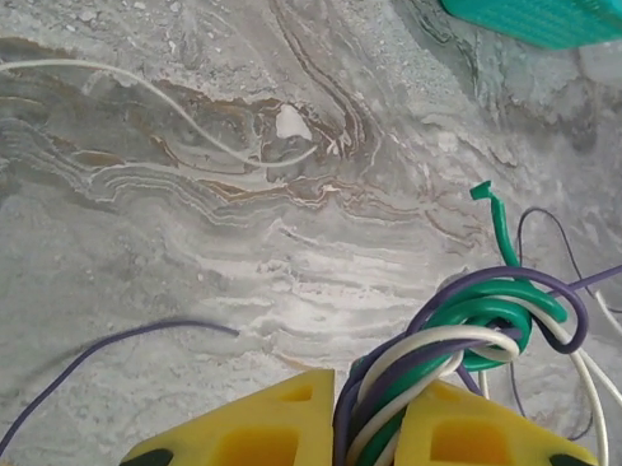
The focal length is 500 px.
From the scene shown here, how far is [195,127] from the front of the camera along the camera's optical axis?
8.26 inches

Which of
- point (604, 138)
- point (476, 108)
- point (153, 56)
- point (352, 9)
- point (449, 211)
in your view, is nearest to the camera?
point (153, 56)

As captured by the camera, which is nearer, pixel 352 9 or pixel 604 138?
pixel 352 9

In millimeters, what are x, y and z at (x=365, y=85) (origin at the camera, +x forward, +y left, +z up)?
(284, -32, 85)

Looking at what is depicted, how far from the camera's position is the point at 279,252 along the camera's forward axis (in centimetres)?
22.6

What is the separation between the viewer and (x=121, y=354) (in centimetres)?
17.7

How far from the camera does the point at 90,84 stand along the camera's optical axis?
18.5cm

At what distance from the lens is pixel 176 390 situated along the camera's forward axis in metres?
0.187

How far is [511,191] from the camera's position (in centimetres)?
37.4

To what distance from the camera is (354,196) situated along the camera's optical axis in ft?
0.863

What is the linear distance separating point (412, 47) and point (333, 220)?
148mm

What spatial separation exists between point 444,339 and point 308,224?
16.9cm

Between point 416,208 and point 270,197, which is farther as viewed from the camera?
point 416,208

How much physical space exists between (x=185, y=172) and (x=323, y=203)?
0.073m

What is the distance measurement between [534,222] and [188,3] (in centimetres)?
30.5

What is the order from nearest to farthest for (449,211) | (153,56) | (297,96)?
1. (153,56)
2. (297,96)
3. (449,211)

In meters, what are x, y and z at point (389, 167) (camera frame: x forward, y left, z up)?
(0.285, -0.046, 0.038)

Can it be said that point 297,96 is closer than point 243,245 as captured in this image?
No

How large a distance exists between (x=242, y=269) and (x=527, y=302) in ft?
0.490

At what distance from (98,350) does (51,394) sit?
0.018 m

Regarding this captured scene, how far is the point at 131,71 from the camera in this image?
0.642 feet

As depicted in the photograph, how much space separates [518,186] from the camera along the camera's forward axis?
384mm

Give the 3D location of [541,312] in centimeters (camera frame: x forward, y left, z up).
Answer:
(7.8, -3.7, -1.3)
